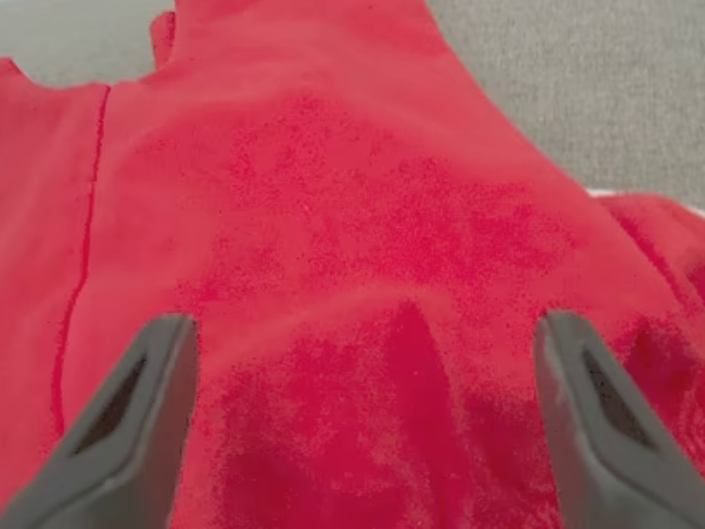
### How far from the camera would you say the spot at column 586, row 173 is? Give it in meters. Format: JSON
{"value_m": 0.218}

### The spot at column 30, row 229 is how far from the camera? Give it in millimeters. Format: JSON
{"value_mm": 210}

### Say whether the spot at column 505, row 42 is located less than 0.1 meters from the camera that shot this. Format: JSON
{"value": false}

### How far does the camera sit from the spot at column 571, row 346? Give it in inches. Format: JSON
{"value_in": 3.8}

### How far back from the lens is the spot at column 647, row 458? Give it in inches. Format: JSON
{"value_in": 3.2}

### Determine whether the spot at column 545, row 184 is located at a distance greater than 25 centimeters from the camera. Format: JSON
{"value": false}

